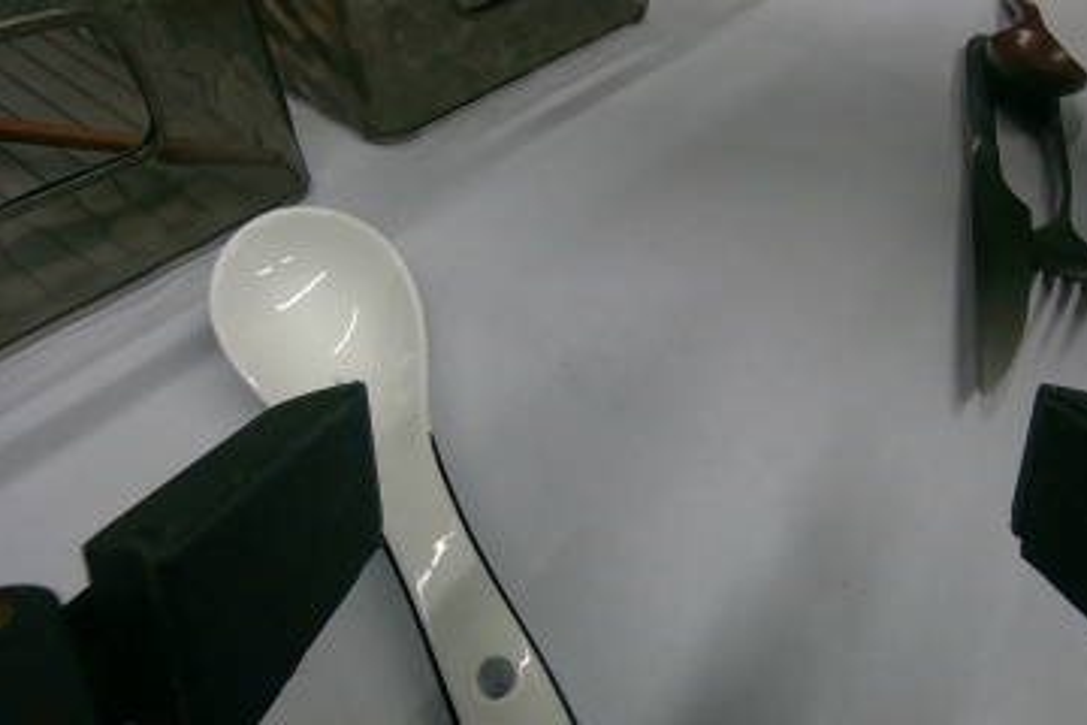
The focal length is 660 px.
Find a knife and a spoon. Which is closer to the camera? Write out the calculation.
Knife: pixel (997, 212), depth ~ 21.4 cm
Spoon: pixel (315, 300), depth ~ 15.0 cm
Compare the depths: 15.0 < 21.4
Answer: spoon
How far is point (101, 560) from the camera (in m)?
0.052
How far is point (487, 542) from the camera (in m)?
0.133
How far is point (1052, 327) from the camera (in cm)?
19.0
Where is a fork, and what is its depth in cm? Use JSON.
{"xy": [1067, 258], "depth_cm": 20.4}
